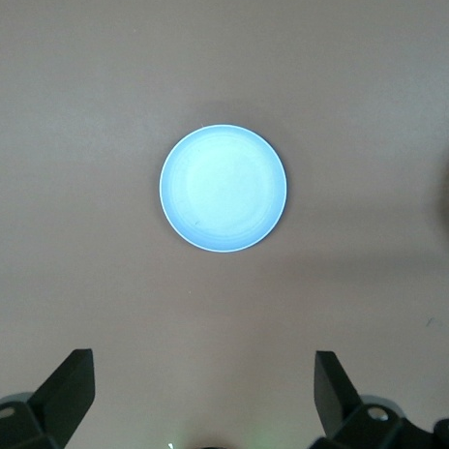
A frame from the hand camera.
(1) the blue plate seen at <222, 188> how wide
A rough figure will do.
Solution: 0.20 metres
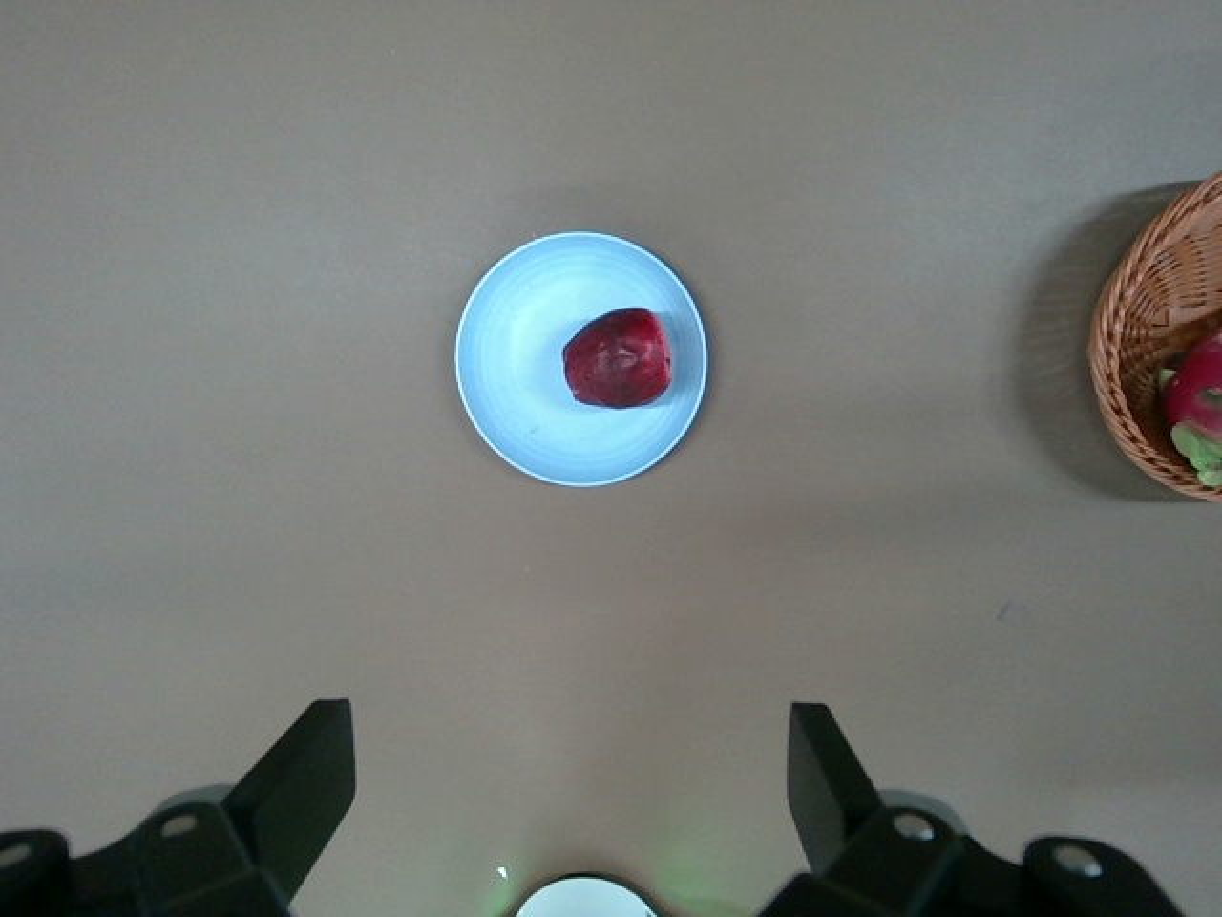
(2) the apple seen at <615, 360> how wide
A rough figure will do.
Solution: 0.08 metres
